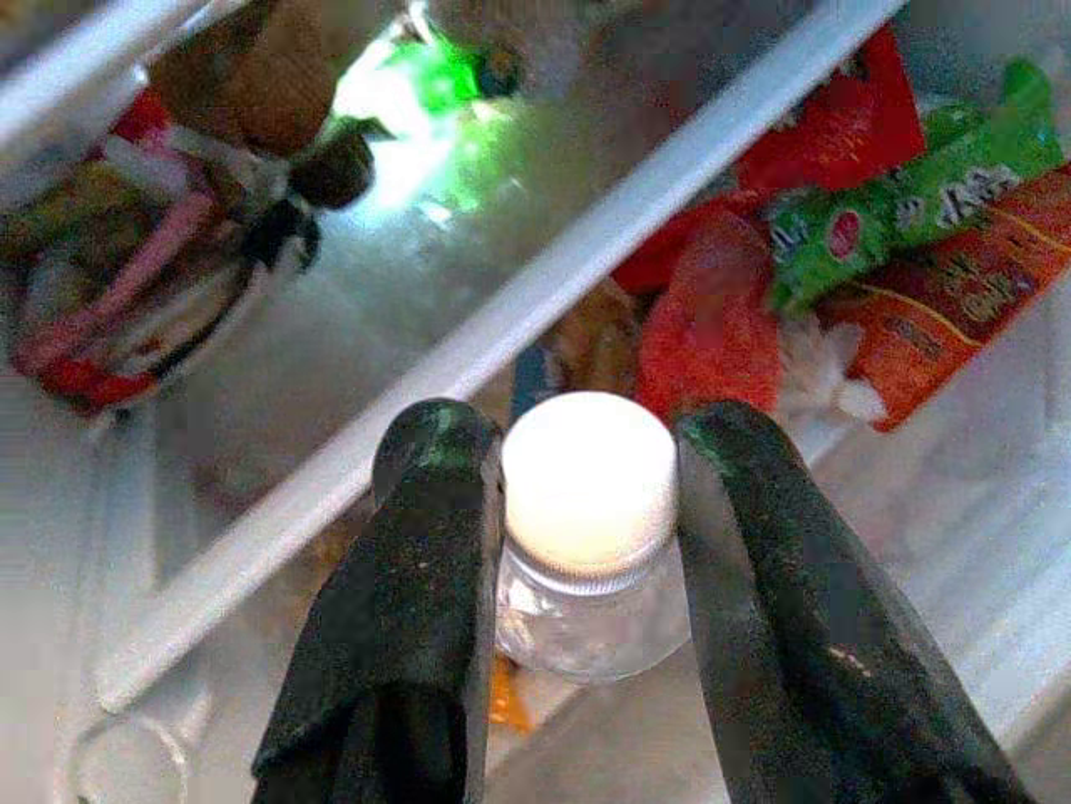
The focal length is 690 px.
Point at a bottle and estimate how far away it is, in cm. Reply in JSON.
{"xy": [593, 610], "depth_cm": 10.8}
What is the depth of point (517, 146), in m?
0.468
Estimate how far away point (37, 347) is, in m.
0.379
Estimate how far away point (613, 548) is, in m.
0.092
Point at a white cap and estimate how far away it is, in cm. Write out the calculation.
Location: (589, 461)
Edge pixels: (589, 392), (589, 580)
Size in the image = 580 - 392 = 188 px
True size: about 2.7 cm
Distance = focal length * true size / size in the image = 690 * 2.7 / 188 = 9.9 cm
